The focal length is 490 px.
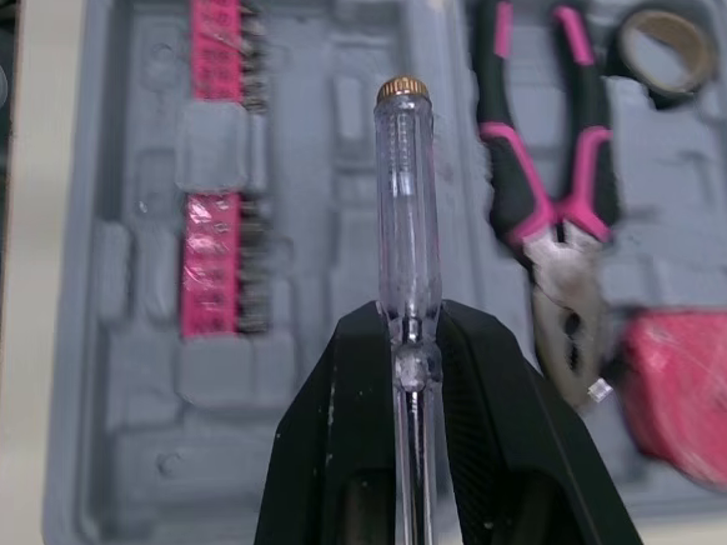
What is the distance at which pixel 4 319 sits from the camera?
16.1 centimetres

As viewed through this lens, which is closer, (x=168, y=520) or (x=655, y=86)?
(x=168, y=520)

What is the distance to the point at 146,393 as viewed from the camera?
0.488 feet

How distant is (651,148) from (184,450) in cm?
19.5

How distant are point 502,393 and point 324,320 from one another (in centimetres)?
9.5

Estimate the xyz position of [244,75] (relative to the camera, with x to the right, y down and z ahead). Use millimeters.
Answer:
(-42, -69, 171)

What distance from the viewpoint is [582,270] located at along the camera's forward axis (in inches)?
6.47

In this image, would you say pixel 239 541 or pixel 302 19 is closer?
pixel 239 541

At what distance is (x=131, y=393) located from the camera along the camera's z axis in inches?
5.84

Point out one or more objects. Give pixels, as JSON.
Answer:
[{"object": "clear-handled tester screwdriver", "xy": [405, 209]}]

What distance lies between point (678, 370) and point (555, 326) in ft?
0.140

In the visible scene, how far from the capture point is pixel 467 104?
0.172 m

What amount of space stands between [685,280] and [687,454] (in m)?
0.058

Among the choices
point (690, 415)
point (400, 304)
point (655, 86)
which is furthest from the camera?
point (655, 86)

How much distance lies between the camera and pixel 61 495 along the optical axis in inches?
5.14

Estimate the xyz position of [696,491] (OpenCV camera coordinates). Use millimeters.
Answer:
(105, 69, 150)

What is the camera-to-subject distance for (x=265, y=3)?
18.2cm

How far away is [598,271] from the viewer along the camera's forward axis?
0.167 metres
